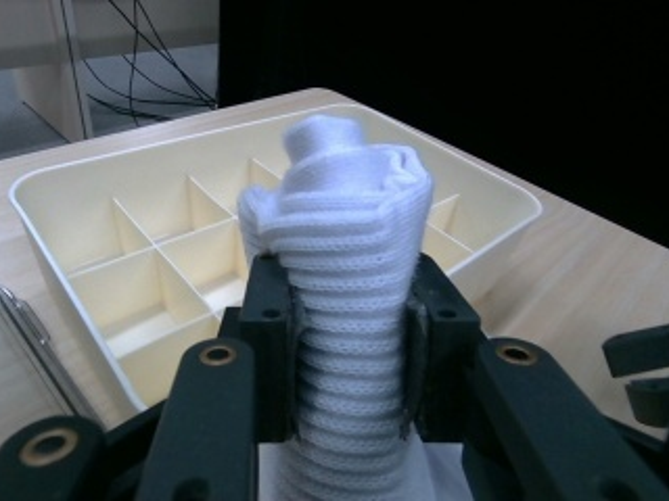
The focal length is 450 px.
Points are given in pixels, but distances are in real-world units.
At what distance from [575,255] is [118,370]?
399mm

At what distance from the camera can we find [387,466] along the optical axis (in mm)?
86

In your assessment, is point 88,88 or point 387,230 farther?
point 88,88

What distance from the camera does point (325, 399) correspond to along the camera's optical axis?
0.284 ft

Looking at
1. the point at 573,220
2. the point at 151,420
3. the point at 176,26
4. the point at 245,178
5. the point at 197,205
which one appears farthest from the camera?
the point at 176,26

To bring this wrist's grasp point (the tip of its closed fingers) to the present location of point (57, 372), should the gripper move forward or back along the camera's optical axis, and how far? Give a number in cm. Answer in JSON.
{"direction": "forward", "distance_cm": 12.1}

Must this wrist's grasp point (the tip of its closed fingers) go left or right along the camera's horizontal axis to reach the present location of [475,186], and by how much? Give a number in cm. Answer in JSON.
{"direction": "right", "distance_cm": 10.5}

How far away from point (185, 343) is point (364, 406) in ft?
0.541

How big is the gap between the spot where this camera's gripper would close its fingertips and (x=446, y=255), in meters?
0.220

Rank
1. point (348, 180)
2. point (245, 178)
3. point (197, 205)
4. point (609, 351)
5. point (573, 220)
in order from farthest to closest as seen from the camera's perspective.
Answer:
1. point (573, 220)
2. point (245, 178)
3. point (197, 205)
4. point (609, 351)
5. point (348, 180)

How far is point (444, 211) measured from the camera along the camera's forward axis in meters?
0.362

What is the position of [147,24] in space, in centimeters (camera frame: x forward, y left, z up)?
(142.8, 61.2, 74.3)

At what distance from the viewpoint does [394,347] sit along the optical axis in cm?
8.7

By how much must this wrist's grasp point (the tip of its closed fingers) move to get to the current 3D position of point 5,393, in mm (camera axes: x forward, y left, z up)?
(108, 173, -68)

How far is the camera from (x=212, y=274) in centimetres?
30.3

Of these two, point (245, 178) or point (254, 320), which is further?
point (245, 178)

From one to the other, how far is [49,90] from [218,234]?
1743 millimetres

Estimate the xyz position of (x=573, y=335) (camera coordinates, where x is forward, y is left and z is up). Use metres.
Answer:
(0.344, -0.174, -0.062)

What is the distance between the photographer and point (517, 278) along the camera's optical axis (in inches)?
15.06

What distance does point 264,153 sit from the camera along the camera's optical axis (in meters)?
0.367

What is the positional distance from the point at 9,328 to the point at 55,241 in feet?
0.191

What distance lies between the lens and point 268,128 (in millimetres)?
356

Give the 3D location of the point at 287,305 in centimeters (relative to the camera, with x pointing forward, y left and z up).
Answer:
(7.9, 0.8, -1.0)

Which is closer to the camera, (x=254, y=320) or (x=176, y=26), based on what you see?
(x=254, y=320)

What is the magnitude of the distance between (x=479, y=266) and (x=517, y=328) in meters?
0.085

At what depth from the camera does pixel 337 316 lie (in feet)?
0.285

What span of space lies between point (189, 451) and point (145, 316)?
0.248 meters
